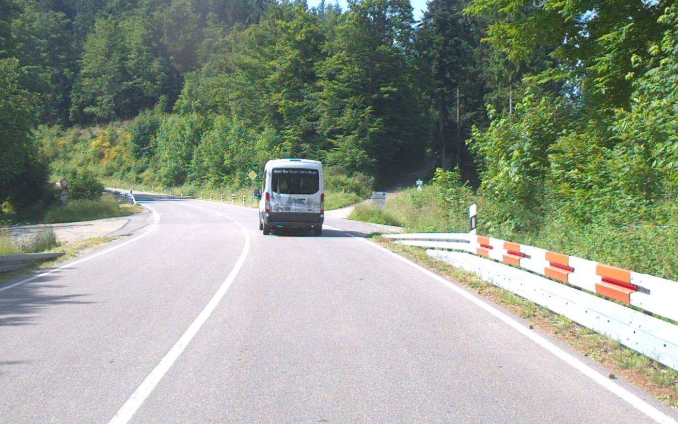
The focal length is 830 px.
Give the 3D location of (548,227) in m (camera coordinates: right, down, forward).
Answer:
(4.35, 0.30, 17.39)

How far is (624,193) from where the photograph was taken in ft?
47.2

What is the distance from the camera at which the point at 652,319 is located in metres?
7.78

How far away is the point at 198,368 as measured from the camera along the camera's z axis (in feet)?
23.7

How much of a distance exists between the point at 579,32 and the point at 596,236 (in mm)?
7114

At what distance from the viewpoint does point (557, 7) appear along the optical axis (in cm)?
1777

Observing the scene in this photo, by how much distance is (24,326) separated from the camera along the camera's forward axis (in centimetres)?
972

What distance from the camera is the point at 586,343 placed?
8354 mm

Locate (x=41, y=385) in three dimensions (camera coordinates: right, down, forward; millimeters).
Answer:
(-2338, 1298, 6576)

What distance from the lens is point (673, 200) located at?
12051 mm

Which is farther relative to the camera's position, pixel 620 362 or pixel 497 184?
pixel 497 184

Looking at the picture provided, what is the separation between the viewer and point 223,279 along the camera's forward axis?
14092 mm

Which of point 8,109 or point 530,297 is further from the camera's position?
point 8,109

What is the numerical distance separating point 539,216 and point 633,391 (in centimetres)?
1157

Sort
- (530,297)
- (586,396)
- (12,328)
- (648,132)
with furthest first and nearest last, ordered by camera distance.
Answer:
(648,132) > (530,297) > (12,328) > (586,396)

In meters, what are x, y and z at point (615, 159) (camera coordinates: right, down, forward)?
(5.00, -0.90, 15.10)

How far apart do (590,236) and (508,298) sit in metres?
3.47

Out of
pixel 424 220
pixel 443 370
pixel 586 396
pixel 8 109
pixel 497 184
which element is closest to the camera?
pixel 586 396

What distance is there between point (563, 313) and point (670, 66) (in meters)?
6.86

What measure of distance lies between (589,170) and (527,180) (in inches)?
84.4

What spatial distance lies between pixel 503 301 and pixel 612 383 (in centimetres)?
487

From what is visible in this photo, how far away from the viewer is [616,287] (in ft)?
28.1

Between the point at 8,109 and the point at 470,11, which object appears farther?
the point at 8,109
